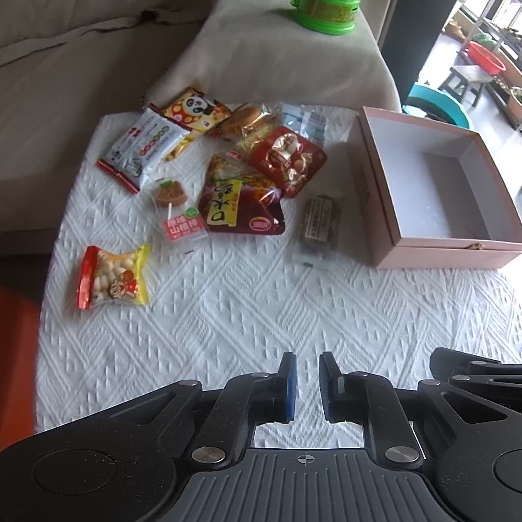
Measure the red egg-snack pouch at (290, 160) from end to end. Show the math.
Real span ≈ 7.4 cm
Edges: (266, 138), (310, 179)
Apparent span = sqrt((310 - 266)^2 + (179 - 138)^2) = 60 px
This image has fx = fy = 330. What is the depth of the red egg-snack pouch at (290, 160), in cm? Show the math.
Depth = focal length * real span / apparent span = 330 * 7.4 / 60 = 40.7 cm
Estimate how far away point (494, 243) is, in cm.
33.7
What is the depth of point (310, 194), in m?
0.39
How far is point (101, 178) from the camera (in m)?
0.35
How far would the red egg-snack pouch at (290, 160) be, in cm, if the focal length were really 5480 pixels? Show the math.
Depth = focal length * real span / apparent span = 5480 * 7.4 / 60 = 675.9 cm
